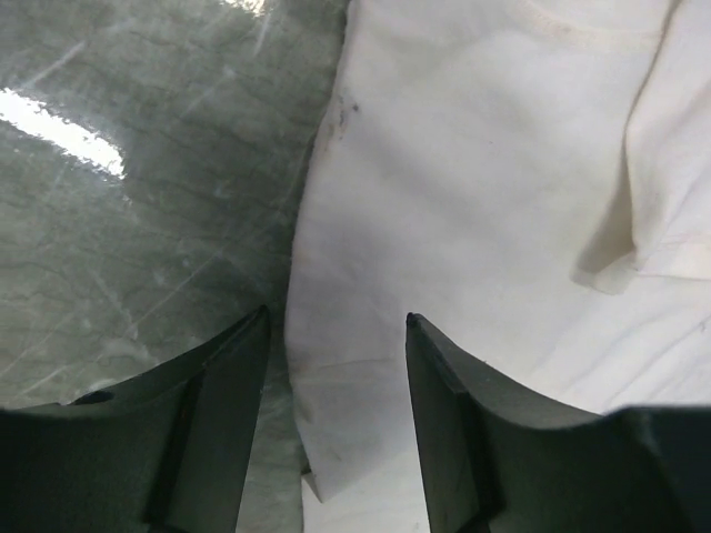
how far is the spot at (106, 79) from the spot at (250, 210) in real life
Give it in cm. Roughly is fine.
approx. 5cm
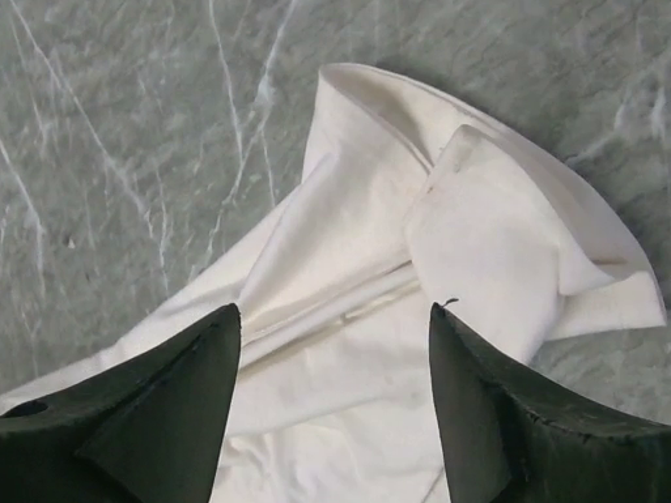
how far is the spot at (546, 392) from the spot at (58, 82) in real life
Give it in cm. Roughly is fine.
approx. 44cm
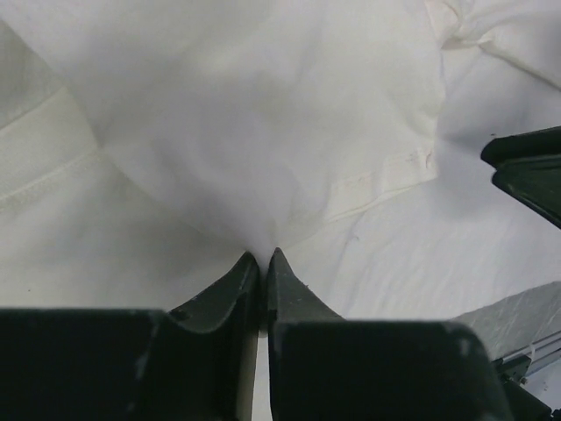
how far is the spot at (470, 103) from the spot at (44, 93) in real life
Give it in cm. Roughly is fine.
approx. 25cm
